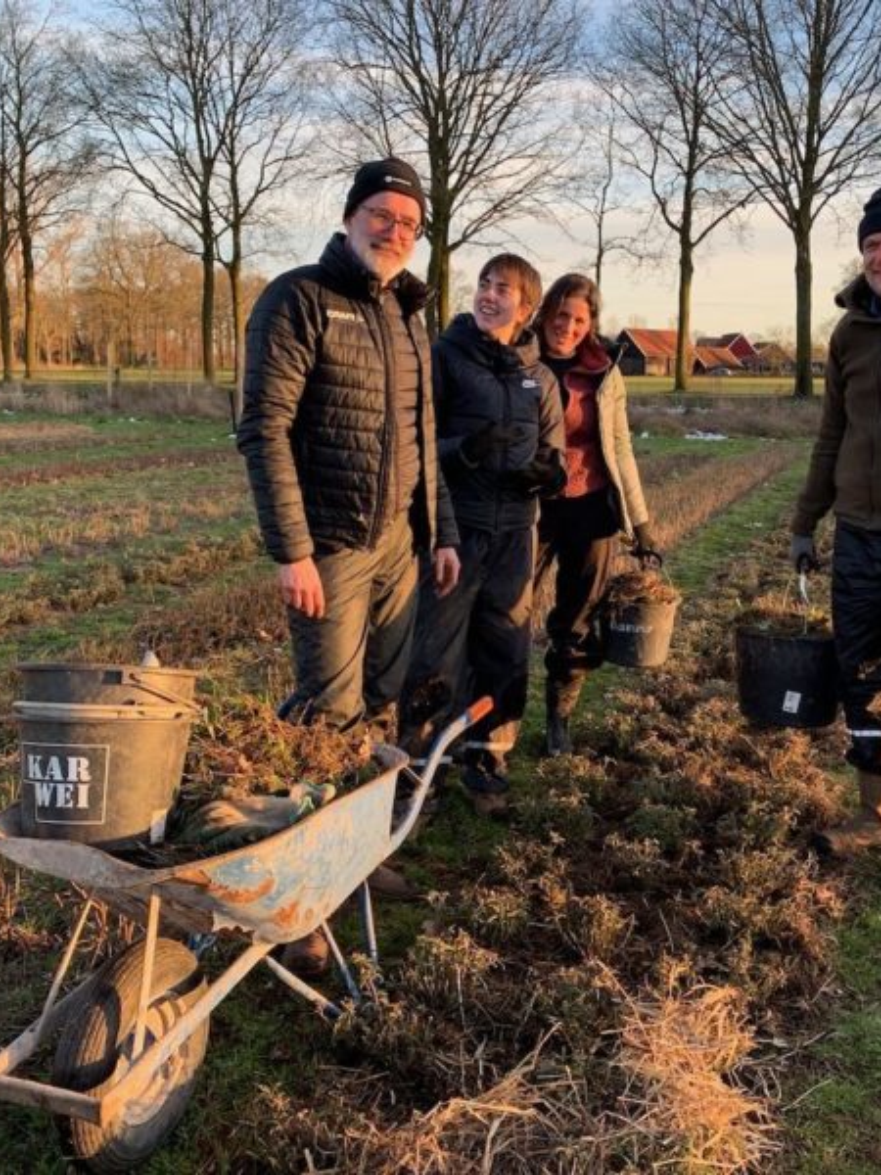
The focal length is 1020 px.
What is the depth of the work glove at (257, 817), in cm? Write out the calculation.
Edge pixels: (178, 838), (335, 788)
Actual span ≈ 37.2 cm
Span in pixels = √((335 − 178)² + (838 − 788)²) = 165 px
Depth = focal length × actual span ÷ span in pixels = 1020 × 37.2 ÷ 165 = 230.0 cm
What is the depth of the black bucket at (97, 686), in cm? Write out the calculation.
Edge pixels: (19, 683), (196, 683)
Actual span ≈ 36.7 cm
Span in pixels = 196 − 19 = 177 px
Depth = focal length × actual span ÷ span in pixels = 1020 × 36.7 ÷ 177 = 211.5 cm
